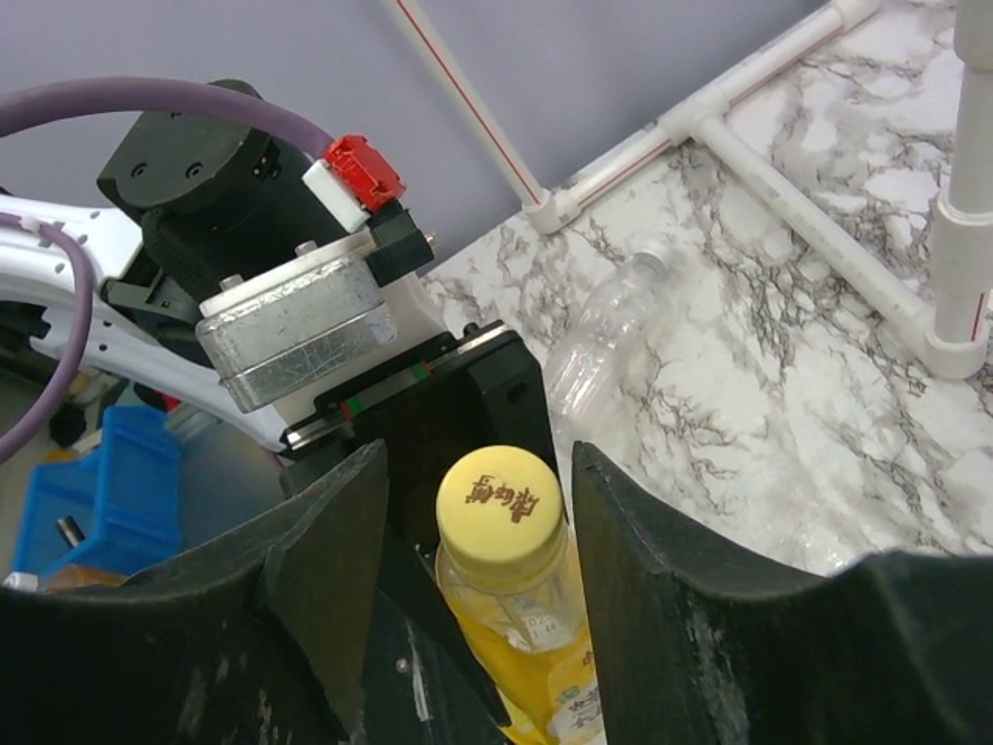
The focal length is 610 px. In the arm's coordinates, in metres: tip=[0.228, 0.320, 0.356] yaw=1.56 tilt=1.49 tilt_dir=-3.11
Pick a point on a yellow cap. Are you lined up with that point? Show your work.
Yellow cap: at (500, 500)
Spot straight below the gripper: (477, 456)
Gap right in the image ≈ 0.006 m
Gap up in the image ≈ -0.013 m
Image right, in the arm's axes = (cos(yaw), sin(yaw)) = (cos(1.56), sin(1.56)) = (0.011, 1.000)
Image up, in the arm's axes = (-sin(yaw), cos(yaw)) = (-1.000, 0.011)
Move = gap right × image right + gap up × image up = 0.006 × (0.011, 1.000) + (-0.013) × (-1.000, 0.011) = (0.013, 0.006) m
Target = tip + move = (0.228, 0.320) + (0.013, 0.006) = (0.241, 0.326) m
Distance to move = √(0.013² + 0.006²) = 0.014 m
Lined up (within 0.02 m)? 0.014 < 0.02, so yes
